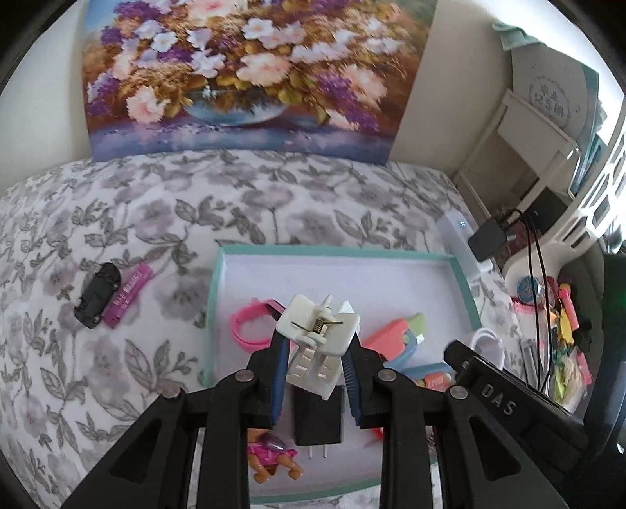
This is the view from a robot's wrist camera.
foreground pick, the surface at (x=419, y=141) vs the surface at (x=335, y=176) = the surface at (x=335, y=176)
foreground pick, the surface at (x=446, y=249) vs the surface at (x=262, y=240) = the surface at (x=262, y=240)
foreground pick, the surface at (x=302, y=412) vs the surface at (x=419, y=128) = the surface at (x=302, y=412)
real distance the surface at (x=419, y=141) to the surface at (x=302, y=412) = 0.55m
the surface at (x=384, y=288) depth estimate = 0.27m
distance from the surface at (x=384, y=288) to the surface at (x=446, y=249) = 0.15m
